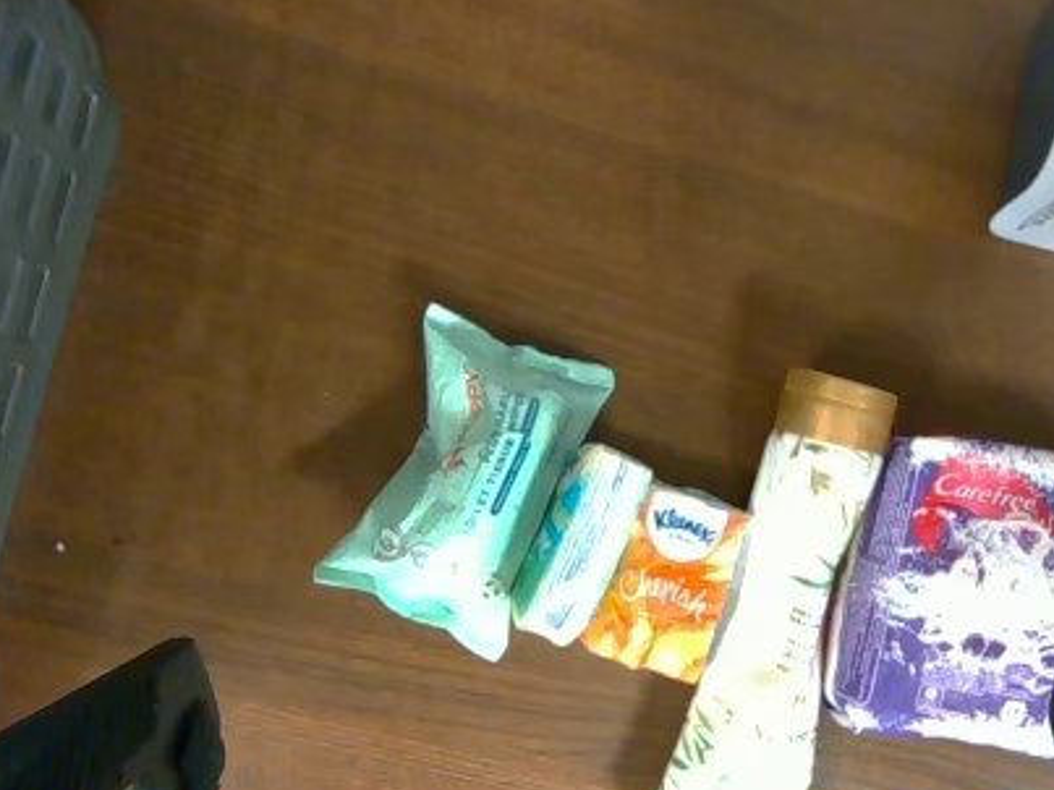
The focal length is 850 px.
| max dimension of the orange Kleenex pack at (652, 629) (cm) | 7.4 |
| distance the mint wipes pack at (432, 550) to the purple pack at (1018, 545) (cm) | 22.8 |
| the orange Kleenex pack at (652, 629) grip opening (cm) | 4.6 |
